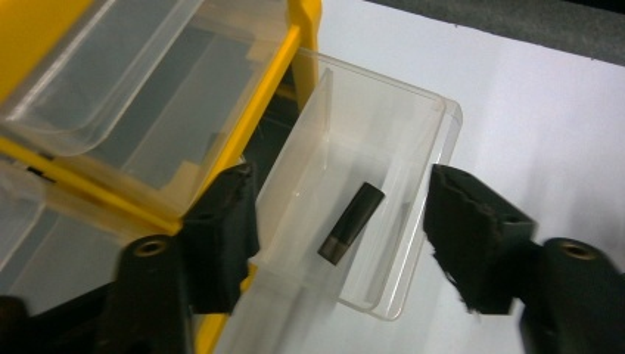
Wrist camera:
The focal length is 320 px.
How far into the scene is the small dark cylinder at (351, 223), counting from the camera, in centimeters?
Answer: 21.5 centimeters.
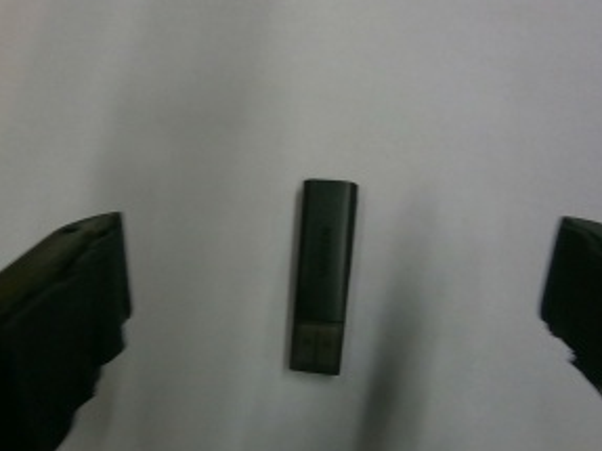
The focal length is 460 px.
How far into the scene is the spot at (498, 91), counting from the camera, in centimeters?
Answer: 15.9 centimeters.
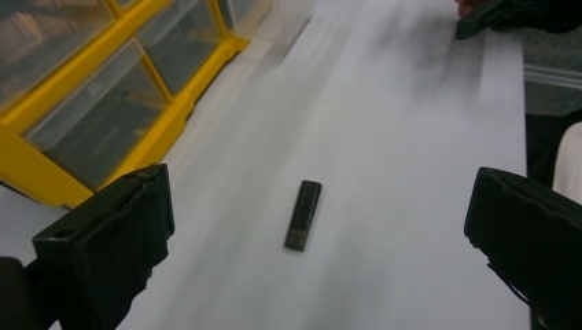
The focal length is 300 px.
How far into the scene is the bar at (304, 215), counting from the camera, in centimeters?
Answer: 24.7 centimeters.
